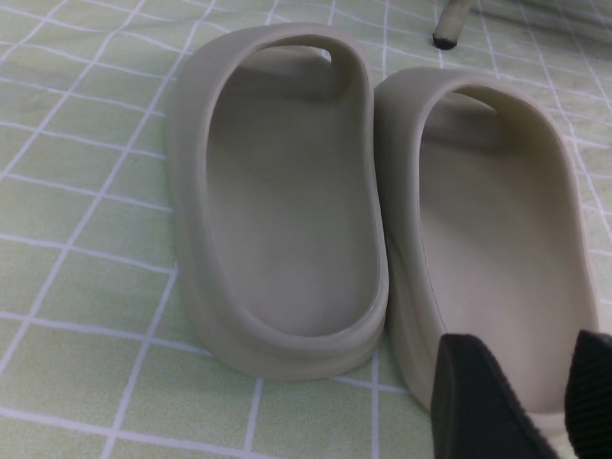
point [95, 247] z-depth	30.4 centimeters
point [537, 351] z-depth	29.1 centimeters
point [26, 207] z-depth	31.4 centimeters
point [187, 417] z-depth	24.6 centimeters
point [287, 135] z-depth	35.0 centimeters
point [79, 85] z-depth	40.4 centimeters
